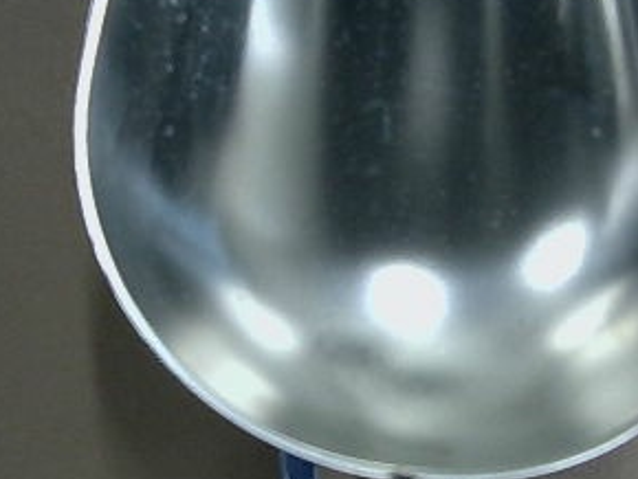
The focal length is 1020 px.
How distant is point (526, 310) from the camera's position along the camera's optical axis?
0.14m

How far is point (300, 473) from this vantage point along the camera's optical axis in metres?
0.18

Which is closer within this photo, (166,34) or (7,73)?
(166,34)

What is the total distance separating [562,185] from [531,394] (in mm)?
28

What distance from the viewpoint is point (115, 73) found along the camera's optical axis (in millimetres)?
141

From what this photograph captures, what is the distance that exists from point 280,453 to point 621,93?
8.9 cm

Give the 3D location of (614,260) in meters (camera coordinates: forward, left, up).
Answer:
(0.132, -0.039, -0.003)

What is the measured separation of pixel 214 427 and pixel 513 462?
0.207ft

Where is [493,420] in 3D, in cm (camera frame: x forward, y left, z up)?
(13.6, -2.4, -2.4)

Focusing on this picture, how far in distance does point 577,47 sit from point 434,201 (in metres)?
0.03

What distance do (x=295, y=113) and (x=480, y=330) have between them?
39mm

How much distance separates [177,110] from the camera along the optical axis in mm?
145

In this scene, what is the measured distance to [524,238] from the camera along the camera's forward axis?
13.5 centimetres

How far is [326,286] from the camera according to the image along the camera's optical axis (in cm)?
12.9

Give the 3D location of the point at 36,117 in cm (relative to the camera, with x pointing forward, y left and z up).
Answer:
(17.9, 4.9, 2.1)

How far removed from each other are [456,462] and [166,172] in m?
0.06

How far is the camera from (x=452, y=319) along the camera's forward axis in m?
0.13

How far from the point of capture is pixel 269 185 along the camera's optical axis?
138 millimetres

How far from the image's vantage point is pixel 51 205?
0.590 ft
